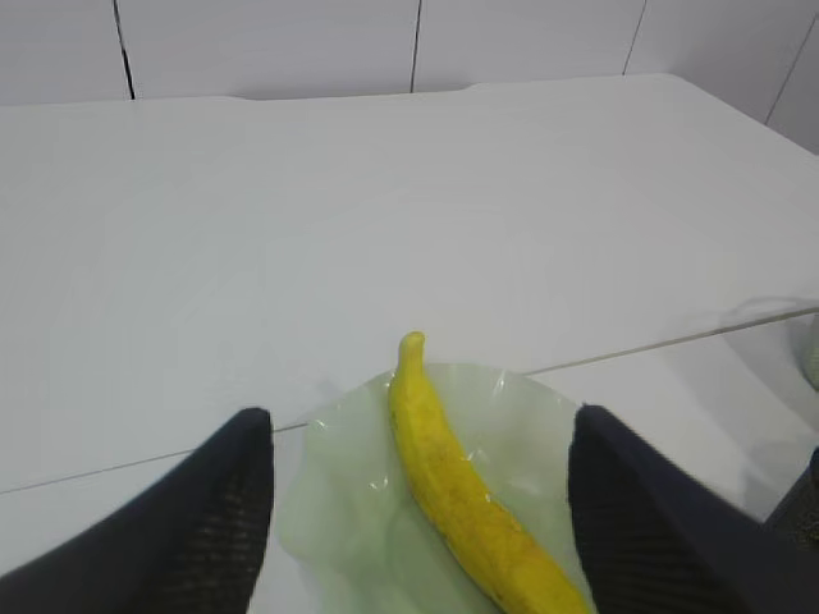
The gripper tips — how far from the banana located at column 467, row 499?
28.4 centimetres away.
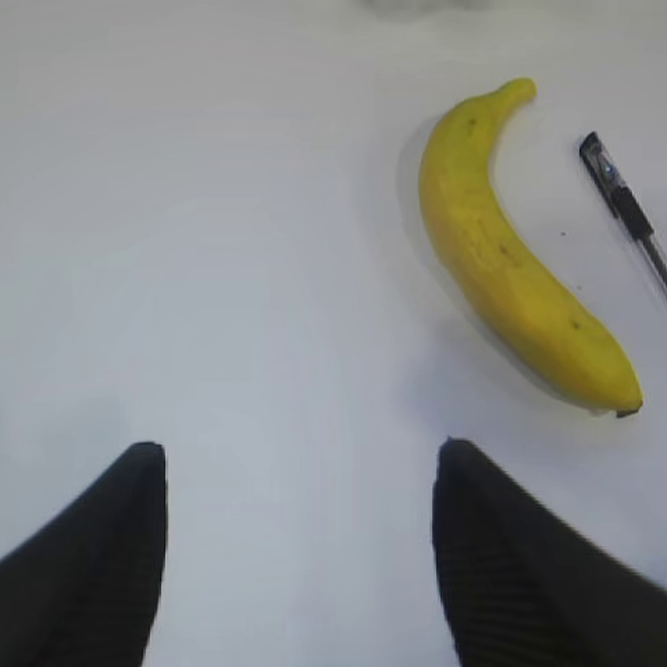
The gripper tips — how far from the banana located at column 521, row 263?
25.7 centimetres away.
